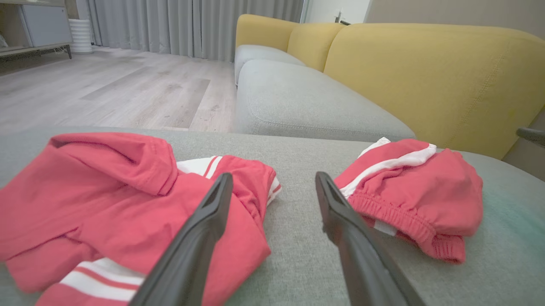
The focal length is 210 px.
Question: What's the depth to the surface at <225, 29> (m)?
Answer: Approx. 2.981 meters

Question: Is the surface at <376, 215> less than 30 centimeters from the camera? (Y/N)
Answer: Y

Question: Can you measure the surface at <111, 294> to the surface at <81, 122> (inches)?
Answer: Approx. 50.6 inches

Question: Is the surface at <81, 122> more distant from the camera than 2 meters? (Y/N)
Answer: N

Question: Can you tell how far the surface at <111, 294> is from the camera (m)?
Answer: Approx. 0.115 meters

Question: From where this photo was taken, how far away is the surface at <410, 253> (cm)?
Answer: Approx. 18.3 centimeters

